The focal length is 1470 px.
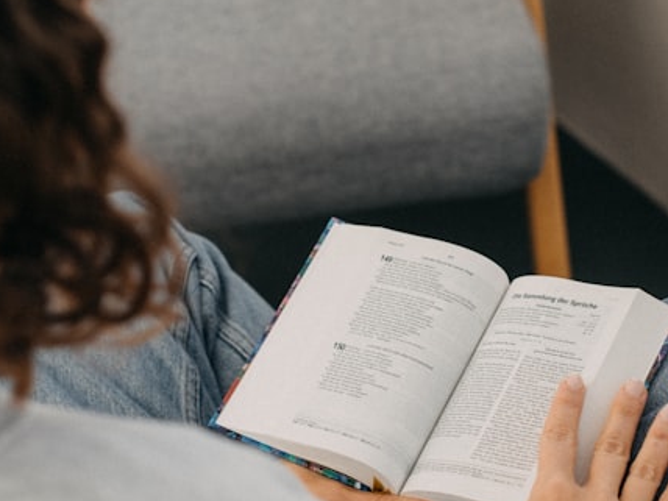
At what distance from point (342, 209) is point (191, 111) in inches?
8.0

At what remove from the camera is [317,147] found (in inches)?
61.7

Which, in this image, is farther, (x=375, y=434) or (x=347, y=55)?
(x=347, y=55)

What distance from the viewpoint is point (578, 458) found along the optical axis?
942mm

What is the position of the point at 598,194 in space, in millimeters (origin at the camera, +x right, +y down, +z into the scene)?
(358, -76, 1990)

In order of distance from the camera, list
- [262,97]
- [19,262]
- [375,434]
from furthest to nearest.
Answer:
[262,97] > [375,434] > [19,262]

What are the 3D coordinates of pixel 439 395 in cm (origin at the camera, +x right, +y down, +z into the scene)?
(7, 10, 103)

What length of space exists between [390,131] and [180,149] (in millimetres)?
223

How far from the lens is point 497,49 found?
1586mm

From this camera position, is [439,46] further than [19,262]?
Yes

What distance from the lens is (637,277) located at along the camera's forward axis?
183 cm

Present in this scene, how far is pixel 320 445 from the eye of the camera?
993 millimetres

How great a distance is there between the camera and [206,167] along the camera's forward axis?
1561mm

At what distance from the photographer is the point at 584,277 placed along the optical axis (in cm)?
184

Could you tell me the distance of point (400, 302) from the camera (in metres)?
1.07

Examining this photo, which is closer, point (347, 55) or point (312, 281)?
point (312, 281)

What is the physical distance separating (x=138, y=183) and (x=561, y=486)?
464mm

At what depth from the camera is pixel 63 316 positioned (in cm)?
51

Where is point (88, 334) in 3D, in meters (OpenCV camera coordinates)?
(-0.09, 0.03, 0.53)

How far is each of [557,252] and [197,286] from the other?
718 millimetres

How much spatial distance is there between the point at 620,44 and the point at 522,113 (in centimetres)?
39

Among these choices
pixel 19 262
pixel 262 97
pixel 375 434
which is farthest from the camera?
pixel 262 97

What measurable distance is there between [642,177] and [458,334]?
39.0 inches
